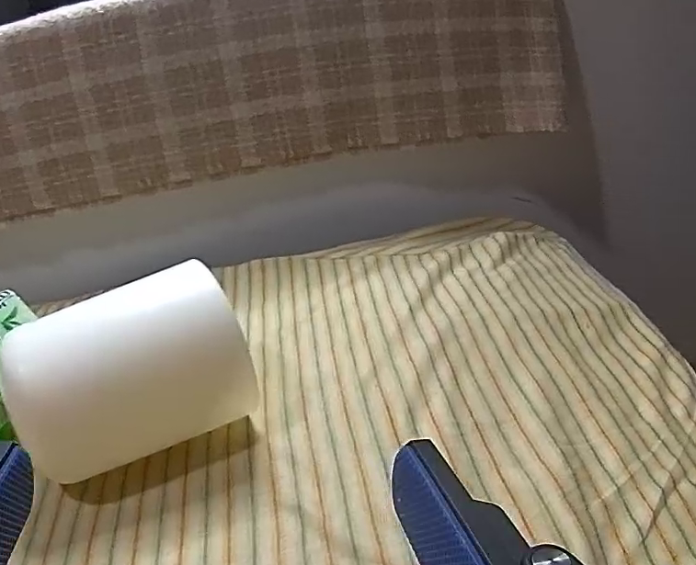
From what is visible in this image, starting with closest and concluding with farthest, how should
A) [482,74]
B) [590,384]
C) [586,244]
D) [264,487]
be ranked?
[264,487] < [590,384] < [482,74] < [586,244]

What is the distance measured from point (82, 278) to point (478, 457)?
11.43 inches

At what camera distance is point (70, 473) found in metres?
0.19

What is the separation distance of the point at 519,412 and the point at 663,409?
7.4 cm

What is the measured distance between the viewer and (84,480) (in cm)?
19.7

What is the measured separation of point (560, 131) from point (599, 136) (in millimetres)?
44

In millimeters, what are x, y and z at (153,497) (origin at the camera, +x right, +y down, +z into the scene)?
(-75, 87, 204)

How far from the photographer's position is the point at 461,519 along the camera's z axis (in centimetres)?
9.0

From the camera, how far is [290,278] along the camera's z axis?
1.138 feet

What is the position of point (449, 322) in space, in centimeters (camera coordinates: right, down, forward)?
(5.2, 2.0, 28.8)

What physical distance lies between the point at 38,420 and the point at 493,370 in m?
0.20

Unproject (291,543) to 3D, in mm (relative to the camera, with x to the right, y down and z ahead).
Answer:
(-17, 93, 186)

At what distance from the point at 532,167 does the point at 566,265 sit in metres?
0.11

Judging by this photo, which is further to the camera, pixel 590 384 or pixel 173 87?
pixel 173 87

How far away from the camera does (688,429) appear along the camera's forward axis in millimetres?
218

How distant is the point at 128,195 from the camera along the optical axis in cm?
34.4

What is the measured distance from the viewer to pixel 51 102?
11.90 inches

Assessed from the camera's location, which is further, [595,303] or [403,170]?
[403,170]

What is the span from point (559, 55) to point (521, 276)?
0.561ft

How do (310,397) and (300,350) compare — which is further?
(300,350)

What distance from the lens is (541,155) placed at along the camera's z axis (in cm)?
42.2

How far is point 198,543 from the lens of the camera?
0.18 meters

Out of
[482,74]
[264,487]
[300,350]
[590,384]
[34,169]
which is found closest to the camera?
[264,487]
